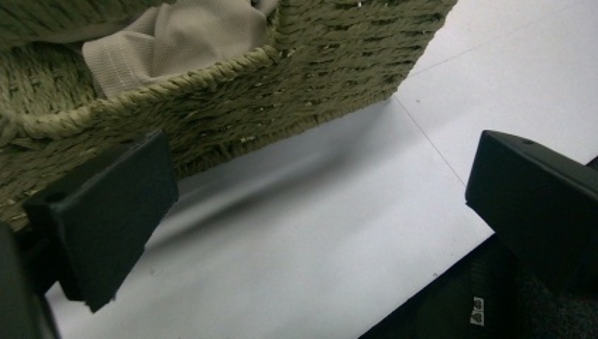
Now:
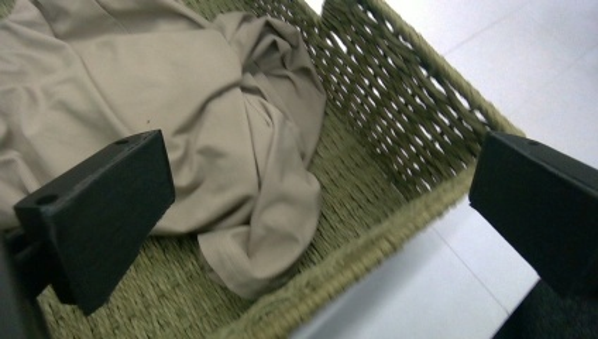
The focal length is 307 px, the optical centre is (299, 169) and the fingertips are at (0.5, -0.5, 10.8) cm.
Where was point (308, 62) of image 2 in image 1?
out of view
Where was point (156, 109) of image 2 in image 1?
out of view
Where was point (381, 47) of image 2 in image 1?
out of view
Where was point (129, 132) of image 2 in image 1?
out of view
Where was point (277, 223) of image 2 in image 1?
[191, 30]
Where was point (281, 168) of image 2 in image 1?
out of view
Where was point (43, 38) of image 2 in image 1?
out of view
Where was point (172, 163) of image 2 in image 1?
out of view
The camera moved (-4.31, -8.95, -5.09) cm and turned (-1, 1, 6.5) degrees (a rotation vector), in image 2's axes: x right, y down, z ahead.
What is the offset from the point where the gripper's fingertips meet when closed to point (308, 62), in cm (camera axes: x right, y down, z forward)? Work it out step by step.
In image 1: out of view, so can't triangulate
Depth ≈ 25.5 cm
Right of the camera = (x - centre x) · depth / focal length = (308 - 299) · 25.5 / 307 = 0.7 cm
Down from the camera = (y - centre y) · depth / focal length = (62 - 169) · 25.5 / 307 = -8.9 cm
Offset = (right, down, depth) - fingertips = (0.7, -8.9, 25.5) - (0.5, -0.5, 10.8) = (0.2, -8.4, 14.7) cm
Is that point where the fingertips would close? no
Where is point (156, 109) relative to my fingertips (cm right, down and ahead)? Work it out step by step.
In image 1: out of view, so can't triangulate
Depth ≈ 20.4 cm
Right of the camera = (x - centre x) · depth / focal length = (156 - 299) · 20.4 / 307 = -9.5 cm
Down from the camera = (y - centre y) · depth / focal length = (109 - 169) · 20.4 / 307 = -4.0 cm
Offset = (right, down, depth) - fingertips = (-9.5, -4.0, 20.4) - (0.5, -0.5, 10.8) = (-10.0, -3.5, 9.6) cm
Is that point where the fingertips would close? no
